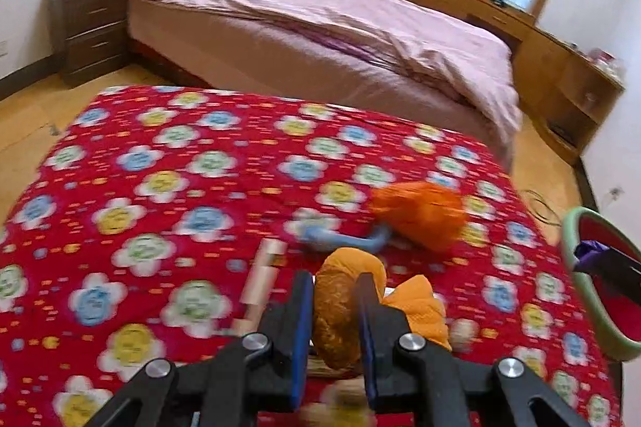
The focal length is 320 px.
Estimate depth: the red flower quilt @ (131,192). 233 millimeters
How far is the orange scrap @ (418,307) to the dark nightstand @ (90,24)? 1835 millimeters
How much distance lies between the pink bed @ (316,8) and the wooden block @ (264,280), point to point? 1134 millimeters
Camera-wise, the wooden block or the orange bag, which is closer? The wooden block
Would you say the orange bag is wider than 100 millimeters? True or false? False
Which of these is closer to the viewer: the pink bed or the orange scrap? The orange scrap
